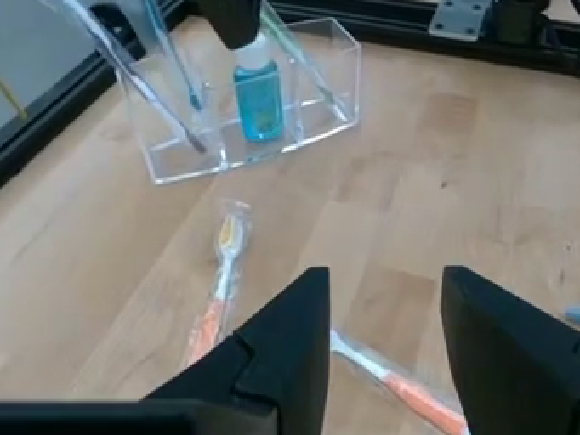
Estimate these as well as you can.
Q1. What's the spacing between the jaw tips and the orange wrapped toothbrush at (x=221, y=277)?
A1. ~28 centimeters

Q2. How far is it, along the gripper's heading, from the fingertips to the blue white-capped tube at (x=257, y=96)?
A2. ~33 centimeters

Q3. how much to nudge the hand left or right for the blue white-capped tube at (x=257, y=96)
A3. Left by 7 centimeters

